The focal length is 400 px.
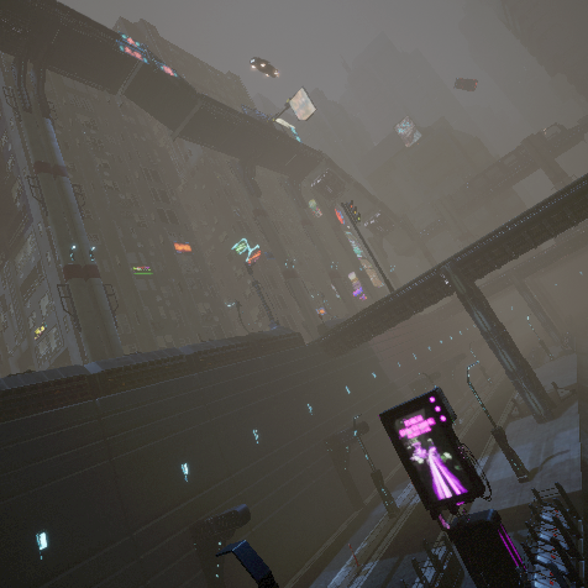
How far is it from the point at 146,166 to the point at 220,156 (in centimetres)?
1960

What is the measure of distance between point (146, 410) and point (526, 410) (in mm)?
27762

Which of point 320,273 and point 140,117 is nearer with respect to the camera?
point 140,117

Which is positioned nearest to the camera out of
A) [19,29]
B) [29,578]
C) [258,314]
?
[29,578]

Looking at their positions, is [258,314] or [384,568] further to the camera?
[258,314]

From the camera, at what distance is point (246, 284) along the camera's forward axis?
52.9 m

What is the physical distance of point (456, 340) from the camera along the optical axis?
6569 cm

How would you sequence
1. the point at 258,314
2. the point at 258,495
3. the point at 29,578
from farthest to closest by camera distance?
the point at 258,314
the point at 258,495
the point at 29,578

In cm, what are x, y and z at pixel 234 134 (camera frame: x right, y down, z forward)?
(-698, -1874, 4504)

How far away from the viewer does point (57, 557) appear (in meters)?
15.4

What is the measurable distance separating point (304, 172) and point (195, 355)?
40847mm

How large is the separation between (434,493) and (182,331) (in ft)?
102

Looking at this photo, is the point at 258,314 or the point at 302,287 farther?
the point at 258,314

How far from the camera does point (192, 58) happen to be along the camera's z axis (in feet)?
247

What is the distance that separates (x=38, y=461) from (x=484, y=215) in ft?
267

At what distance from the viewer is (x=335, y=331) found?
112 ft

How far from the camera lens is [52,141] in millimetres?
30529

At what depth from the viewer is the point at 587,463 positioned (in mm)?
18563

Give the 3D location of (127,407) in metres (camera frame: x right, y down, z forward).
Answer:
(-8.21, 5.53, 19.95)

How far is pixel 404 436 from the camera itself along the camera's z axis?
44.5 feet

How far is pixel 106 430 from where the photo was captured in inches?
735

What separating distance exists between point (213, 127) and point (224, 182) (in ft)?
45.2

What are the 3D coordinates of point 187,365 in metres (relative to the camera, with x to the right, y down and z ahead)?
(-6.47, 4.23, 24.30)
